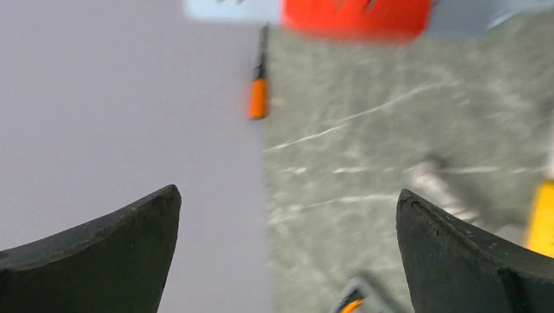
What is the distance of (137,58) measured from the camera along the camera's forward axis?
494 mm

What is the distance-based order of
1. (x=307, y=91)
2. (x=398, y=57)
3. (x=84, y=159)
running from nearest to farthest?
(x=398, y=57) → (x=84, y=159) → (x=307, y=91)

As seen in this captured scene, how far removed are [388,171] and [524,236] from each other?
159 mm

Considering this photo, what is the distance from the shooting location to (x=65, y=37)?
441 mm

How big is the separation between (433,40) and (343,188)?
219mm

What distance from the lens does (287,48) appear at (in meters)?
0.56

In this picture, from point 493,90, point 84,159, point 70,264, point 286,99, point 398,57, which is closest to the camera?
point 70,264

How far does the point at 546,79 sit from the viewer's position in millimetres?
301

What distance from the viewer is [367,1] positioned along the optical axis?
135 millimetres

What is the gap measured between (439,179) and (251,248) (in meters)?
0.34

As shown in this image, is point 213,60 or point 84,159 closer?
point 84,159

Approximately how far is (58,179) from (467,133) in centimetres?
45.7

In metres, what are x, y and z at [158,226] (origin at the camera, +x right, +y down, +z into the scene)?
(-0.040, 0.024, 0.128)

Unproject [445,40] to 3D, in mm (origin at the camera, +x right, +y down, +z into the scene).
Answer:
(180, -124, 371)

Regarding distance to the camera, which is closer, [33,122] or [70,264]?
[70,264]

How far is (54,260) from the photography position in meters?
0.08

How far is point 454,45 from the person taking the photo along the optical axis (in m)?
0.36

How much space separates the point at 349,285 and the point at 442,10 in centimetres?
36.9

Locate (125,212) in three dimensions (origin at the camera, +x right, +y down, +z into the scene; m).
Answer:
(-0.046, 0.017, 0.115)

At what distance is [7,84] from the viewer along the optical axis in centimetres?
40.4

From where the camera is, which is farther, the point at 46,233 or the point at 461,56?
the point at 46,233

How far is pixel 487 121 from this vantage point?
34.3 cm

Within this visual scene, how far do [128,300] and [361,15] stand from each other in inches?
4.95
